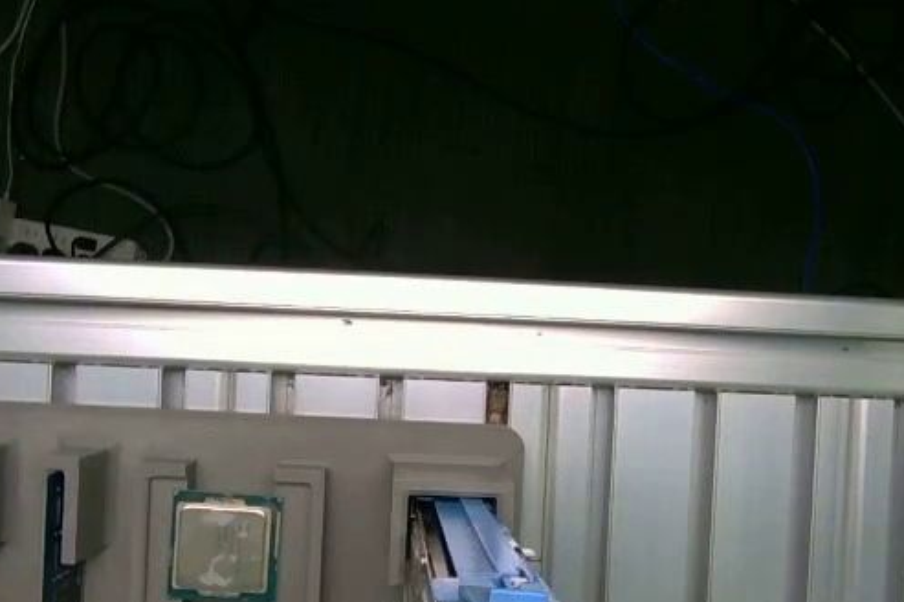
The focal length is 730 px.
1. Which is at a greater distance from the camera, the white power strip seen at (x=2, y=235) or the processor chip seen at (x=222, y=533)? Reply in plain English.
For the white power strip seen at (x=2, y=235) versus the processor chip seen at (x=222, y=533), the deeper object is the white power strip.
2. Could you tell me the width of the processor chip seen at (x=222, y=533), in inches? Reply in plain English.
From the image, the width of the processor chip seen at (x=222, y=533) is estimated at 1.4 in.
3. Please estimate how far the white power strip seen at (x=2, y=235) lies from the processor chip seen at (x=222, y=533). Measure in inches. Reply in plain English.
Taking depth into account, the white power strip seen at (x=2, y=235) and the processor chip seen at (x=222, y=533) are 40.4 in apart.
